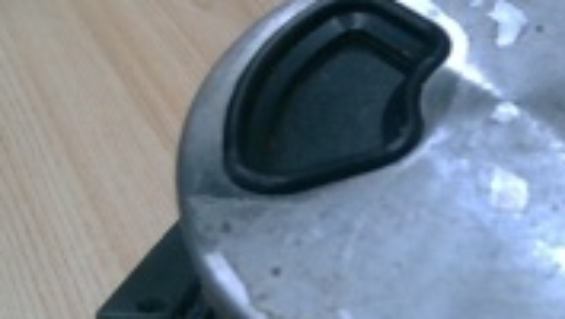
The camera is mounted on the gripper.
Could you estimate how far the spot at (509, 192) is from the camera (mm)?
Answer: 59
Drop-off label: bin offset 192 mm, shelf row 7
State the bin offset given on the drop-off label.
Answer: The bin offset is 192 mm.
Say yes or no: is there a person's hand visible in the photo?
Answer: No, no hand is visible.
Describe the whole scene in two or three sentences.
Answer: A round, silver metal object with a scuffed, shiny surface fills much of the right side of the view. A black-rimmed recess is set into its top, and a dark piece sticks out beneath its lower left edge. Light wood-grain surface shows on the left, and the image is somewhat blurry.
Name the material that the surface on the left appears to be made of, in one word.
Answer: Wood
